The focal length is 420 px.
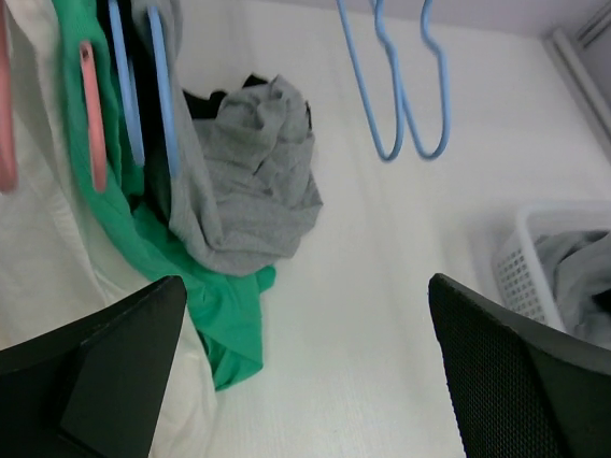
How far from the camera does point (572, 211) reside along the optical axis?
1.758 ft

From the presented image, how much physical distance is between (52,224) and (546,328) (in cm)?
22.2

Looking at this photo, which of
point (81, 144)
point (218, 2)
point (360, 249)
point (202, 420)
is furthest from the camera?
point (218, 2)

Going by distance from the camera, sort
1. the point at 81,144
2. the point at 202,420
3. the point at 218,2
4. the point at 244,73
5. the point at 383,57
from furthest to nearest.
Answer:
the point at 383,57
the point at 218,2
the point at 244,73
the point at 202,420
the point at 81,144

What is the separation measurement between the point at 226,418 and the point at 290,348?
0.097m

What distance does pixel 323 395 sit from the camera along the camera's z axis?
1.477ft

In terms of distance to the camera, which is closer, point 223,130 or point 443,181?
point 223,130

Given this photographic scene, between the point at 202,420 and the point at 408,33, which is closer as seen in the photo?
the point at 202,420

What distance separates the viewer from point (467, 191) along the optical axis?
0.637 m

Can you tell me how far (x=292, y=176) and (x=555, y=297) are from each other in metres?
0.333

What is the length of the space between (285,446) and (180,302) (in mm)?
334

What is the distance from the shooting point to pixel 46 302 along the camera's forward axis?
0.859 ft

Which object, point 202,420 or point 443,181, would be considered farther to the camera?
point 443,181

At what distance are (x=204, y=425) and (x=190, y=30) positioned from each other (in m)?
0.534

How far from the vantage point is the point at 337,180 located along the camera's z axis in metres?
0.576

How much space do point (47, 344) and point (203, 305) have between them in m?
0.312

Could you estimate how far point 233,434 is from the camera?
409 millimetres

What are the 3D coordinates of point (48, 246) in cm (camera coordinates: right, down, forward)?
(-14.1, 1.0, 22.7)

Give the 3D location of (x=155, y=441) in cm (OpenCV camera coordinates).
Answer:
(-12.8, 18.2, 35.4)

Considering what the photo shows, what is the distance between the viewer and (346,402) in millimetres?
454

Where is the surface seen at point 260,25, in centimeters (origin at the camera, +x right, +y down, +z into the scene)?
(-7.1, -32.3, 66.2)

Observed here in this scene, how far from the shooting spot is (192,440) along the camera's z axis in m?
0.365

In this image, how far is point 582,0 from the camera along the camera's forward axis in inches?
32.05
